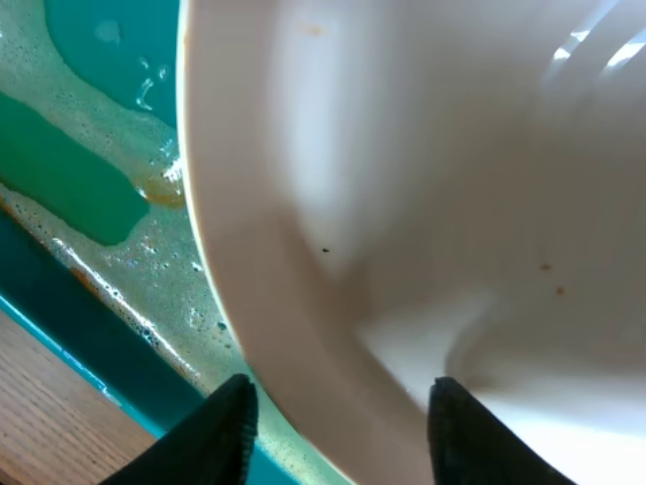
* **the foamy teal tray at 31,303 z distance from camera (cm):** 11
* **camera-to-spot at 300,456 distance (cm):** 13
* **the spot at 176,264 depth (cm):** 11
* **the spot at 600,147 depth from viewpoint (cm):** 7
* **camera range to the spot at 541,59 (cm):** 7
